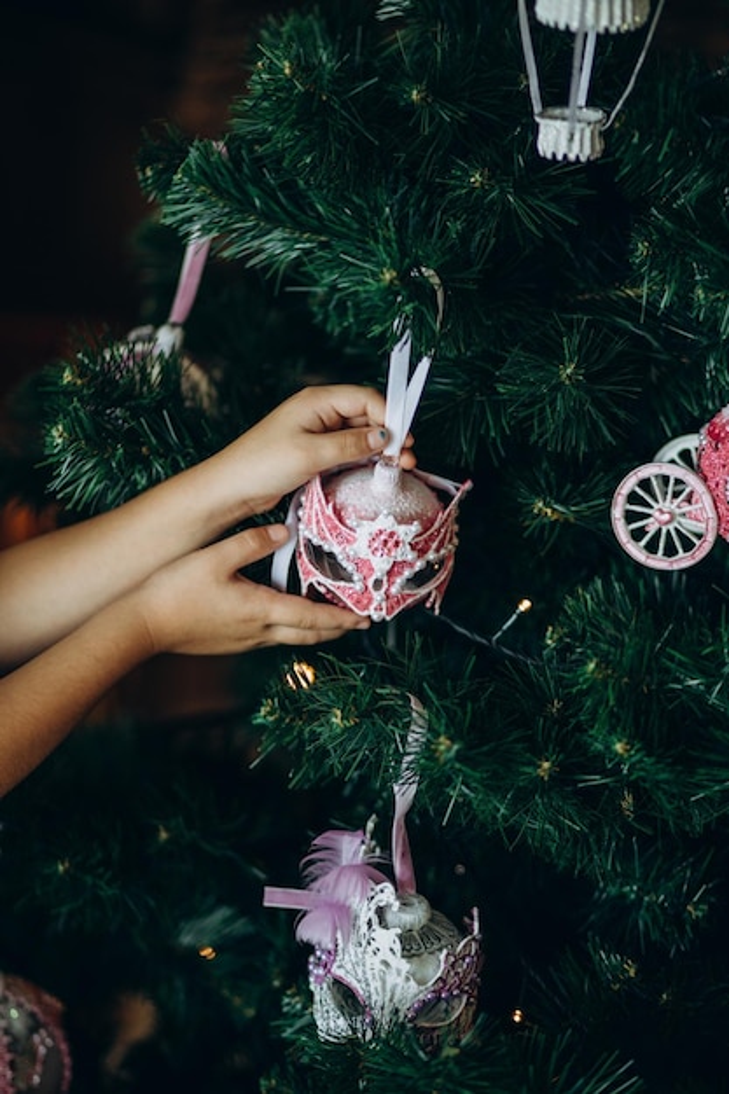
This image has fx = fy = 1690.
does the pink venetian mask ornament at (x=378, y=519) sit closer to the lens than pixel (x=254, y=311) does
yep
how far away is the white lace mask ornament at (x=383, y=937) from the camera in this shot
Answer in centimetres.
92.2 centimetres
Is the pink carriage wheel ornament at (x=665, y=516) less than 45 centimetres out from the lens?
nope
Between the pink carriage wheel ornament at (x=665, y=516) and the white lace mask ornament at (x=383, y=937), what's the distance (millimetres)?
275 millimetres
